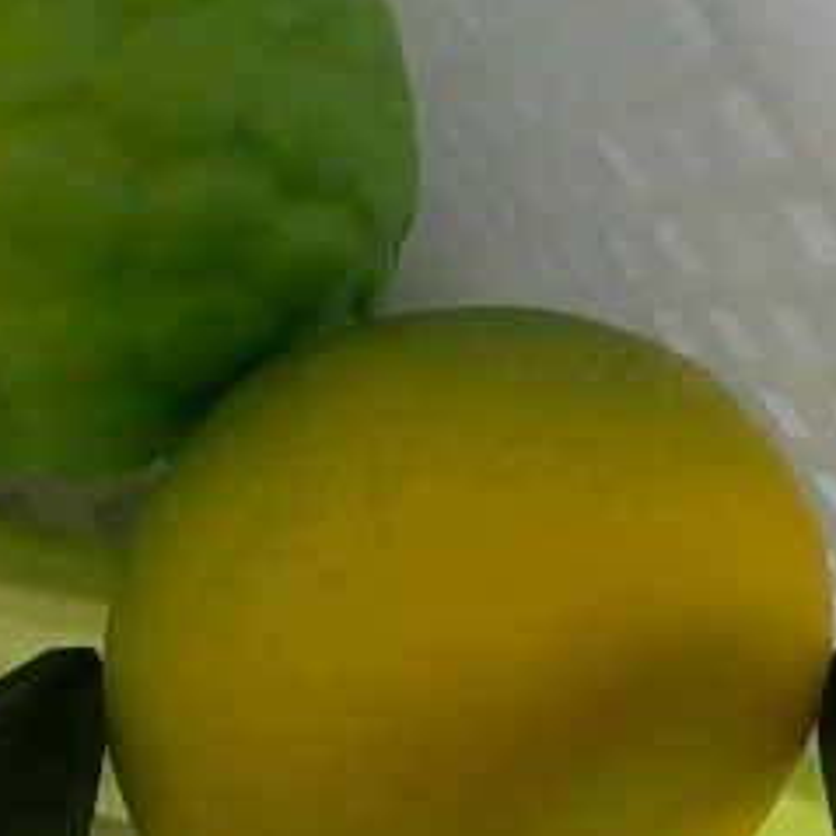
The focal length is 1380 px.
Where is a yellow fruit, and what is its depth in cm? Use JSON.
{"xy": [470, 617], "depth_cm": 12.2}
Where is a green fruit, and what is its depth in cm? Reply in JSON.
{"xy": [33, 124], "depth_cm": 11.8}
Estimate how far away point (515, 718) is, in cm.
12.4
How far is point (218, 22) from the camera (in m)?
0.125
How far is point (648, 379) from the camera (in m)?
0.132
